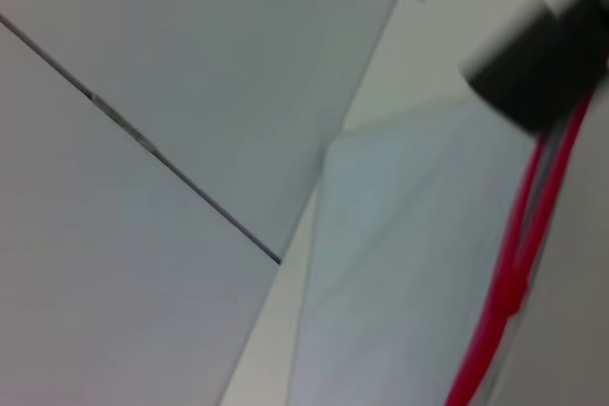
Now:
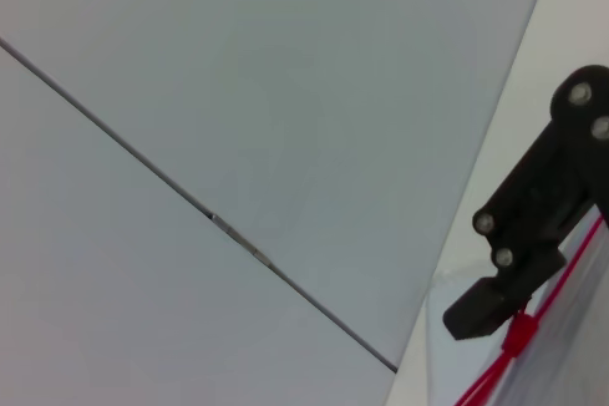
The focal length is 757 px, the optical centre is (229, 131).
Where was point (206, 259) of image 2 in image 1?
[84, 142]
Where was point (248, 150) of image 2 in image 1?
[134, 28]
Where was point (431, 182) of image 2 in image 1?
[325, 76]
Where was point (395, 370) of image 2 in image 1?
[279, 261]
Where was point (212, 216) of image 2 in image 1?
[92, 96]
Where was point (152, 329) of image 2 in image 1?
[22, 212]
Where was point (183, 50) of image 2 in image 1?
out of view
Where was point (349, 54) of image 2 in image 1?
out of view
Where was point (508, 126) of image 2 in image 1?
[405, 24]
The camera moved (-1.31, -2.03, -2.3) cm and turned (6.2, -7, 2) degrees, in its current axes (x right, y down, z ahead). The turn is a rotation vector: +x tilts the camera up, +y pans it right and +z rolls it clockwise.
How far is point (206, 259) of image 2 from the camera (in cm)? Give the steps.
Same point in image 1: (84, 142)
Lens distortion: small
With the camera's turn undone = (84, 142) rotated by (-6.2, 7, -2) degrees = (179, 227)
Shift in y = 227 - 259 = -32 px
Pixels from centre = 227 - 131 = 96 px
Depth = (focal length * move down - pixels from centre * move ahead) / shift = (757 * (-2.03) - 96 * (-2.3)) / (-32) = (-1536.71 - (-220.8)) / (-32) = -1315.91 / (-32) = 41.1 cm
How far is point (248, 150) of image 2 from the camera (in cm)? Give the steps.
Same point in image 1: (134, 28)
Lens distortion: small
With the camera's turn undone = (134, 28) rotated by (-6.2, 7, -2) degrees = (225, 113)
Shift in y = 113 - 150 = -37 px
Pixels from centre = 113 - 131 = -18 px
Depth = (focal length * move down - pixels from centre * move ahead) / shift = (757 * (-2.03) - (-18) * (-2.3)) / (-37) = (-1536.71 - 41.4) / (-37) = -1578.11 / (-37) = 42.7 cm
